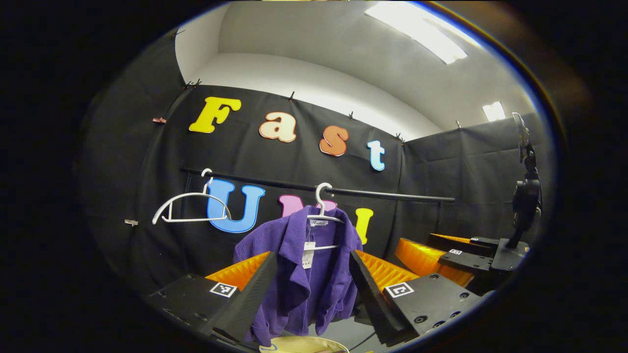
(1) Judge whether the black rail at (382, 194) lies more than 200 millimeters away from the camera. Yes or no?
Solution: yes
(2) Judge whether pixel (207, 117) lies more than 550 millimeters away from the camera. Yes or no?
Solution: yes
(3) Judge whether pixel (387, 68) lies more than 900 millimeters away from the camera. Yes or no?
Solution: yes
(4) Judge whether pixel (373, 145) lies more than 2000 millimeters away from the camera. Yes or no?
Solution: no
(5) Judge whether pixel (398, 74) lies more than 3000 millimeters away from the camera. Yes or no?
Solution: no
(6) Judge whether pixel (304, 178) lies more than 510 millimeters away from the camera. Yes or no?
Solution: yes
